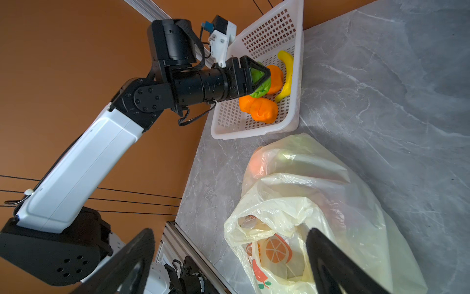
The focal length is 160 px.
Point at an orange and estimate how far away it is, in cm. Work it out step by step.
Pixel: (263, 108)
Edge pixels: (250, 107), (277, 113)
Apparent size = √((277 - 250)² + (113 - 107)²) = 28 px
True size ≈ 7.5 cm
Depth = focal length · true size / apparent size = 160 · 7.5 / 28 = 42.9 cm
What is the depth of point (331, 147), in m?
0.355
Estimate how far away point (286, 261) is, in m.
0.344
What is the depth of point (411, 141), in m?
0.271
